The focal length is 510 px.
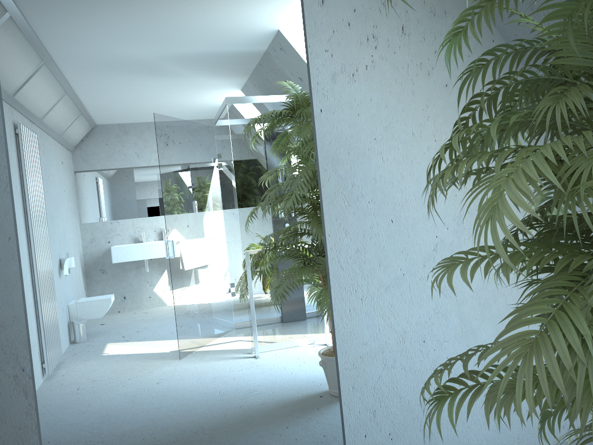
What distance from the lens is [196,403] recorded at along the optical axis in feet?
6.28

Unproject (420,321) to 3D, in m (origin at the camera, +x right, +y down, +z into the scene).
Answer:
(0.51, 0.41, 2.13)

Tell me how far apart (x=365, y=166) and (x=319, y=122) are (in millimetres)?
254

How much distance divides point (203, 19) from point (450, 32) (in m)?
1.00

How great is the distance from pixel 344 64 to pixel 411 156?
1.52ft

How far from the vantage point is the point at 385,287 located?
209cm

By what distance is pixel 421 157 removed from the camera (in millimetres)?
2130

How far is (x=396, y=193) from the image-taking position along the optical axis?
210cm

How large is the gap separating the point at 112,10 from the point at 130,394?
54.1 inches

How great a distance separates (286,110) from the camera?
2.00m

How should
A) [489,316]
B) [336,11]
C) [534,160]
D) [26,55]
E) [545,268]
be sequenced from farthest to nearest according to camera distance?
1. [489,316]
2. [336,11]
3. [26,55]
4. [545,268]
5. [534,160]

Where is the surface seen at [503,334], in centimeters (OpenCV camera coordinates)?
(36, 20, 90)

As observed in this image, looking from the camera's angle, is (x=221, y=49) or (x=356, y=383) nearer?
(x=221, y=49)

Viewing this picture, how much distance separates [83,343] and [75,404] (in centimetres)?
21

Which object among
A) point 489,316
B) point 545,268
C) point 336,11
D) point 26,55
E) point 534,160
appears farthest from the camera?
point 489,316

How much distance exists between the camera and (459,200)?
2.18 m

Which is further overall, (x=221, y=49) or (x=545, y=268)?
(x=221, y=49)

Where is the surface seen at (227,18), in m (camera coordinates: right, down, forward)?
(-0.26, -0.77, 1.94)

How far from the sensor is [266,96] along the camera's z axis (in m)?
1.98

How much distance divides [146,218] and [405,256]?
1.03 meters

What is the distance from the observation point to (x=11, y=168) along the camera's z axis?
1.75 metres

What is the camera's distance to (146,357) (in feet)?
6.13

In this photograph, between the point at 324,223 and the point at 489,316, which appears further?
the point at 489,316
